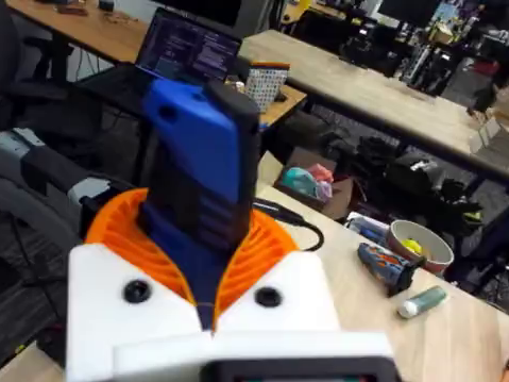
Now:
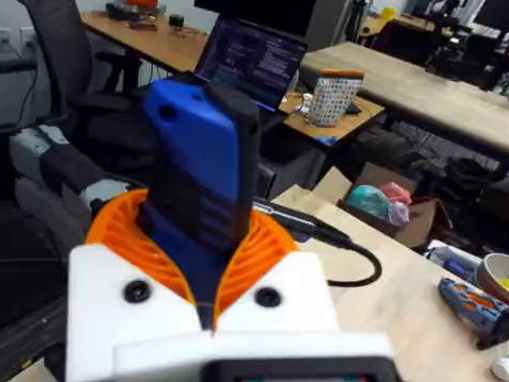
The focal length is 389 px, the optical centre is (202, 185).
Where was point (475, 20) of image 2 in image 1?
[379, 10]
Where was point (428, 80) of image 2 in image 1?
[342, 67]
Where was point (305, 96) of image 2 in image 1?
[237, 84]
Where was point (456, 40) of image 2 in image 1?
[364, 32]
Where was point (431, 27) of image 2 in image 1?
[343, 16]
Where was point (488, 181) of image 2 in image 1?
[392, 157]
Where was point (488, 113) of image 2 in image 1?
[391, 98]
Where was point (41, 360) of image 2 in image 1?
[34, 343]
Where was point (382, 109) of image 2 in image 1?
[304, 95]
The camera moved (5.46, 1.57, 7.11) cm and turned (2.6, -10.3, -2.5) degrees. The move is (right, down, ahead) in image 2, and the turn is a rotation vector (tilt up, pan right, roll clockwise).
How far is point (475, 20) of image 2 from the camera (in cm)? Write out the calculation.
Match in image 1: (379, 10)
Lens distortion: small
Without the rotation = (379, 10) rotated by (-2.6, 10.3, 2.5) degrees = (475, 23)
Parallax in y = 23 - 20 = 3 px, too small to triangulate
Depth by eye ≈ 380.2 cm
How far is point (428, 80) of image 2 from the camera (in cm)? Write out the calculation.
Match in image 1: (342, 67)
Lens distortion: small
Without the rotation = (342, 67) rotated by (-2.6, 10.3, 2.5) degrees = (430, 85)
Parallax in y = 85 - 80 = 5 px, too small to triangulate
Depth by eye ≈ 221.5 cm
